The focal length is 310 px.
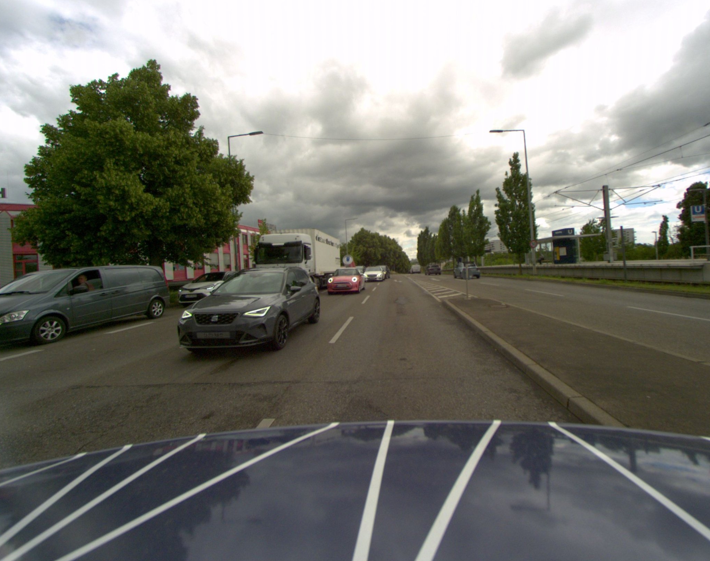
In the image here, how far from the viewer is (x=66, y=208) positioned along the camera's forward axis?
561 inches

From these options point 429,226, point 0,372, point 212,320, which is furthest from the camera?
point 429,226

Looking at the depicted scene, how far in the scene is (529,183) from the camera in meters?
21.6

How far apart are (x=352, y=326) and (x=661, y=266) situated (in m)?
19.7

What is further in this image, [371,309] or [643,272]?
[643,272]

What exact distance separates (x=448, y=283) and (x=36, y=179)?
23077 millimetres

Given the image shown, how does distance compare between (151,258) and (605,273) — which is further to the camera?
(605,273)

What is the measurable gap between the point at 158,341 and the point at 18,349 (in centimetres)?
267

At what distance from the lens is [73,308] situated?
8.89 m

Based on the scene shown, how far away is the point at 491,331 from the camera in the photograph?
648cm

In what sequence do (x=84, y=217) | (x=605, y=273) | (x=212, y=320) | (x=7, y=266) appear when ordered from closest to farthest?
1. (x=212, y=320)
2. (x=84, y=217)
3. (x=605, y=273)
4. (x=7, y=266)

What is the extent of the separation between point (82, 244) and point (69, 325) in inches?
298

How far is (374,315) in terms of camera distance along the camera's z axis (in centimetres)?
1015

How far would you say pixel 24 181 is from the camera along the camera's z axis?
1652 centimetres

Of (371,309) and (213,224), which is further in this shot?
(213,224)

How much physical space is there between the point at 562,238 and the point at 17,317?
115 feet

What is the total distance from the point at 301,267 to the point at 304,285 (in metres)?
7.86

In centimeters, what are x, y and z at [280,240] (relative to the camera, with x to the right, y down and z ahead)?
(-356, -201, 1622)

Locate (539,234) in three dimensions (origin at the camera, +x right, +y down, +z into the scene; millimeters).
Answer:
(15472, -3862, 24401)

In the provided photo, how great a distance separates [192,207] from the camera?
1548 centimetres

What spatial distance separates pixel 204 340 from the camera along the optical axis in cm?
547

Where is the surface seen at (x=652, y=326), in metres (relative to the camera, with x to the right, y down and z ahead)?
(6.90, 1.08, 6.54)

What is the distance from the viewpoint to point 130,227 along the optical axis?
1412 cm
